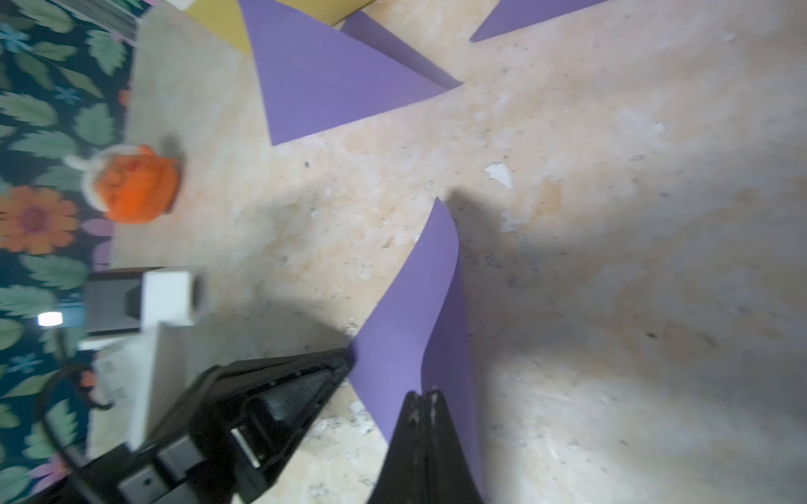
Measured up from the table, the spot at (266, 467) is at 5.6 cm.
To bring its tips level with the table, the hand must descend 8.3 cm.
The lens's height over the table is 17.2 cm.
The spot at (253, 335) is 0.0 cm above the table.
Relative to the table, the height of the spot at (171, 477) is 10.1 cm.
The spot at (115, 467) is 10.7 cm above the table.
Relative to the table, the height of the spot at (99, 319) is 12.0 cm.
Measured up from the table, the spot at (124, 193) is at 5.3 cm.
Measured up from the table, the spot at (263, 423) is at 5.7 cm.
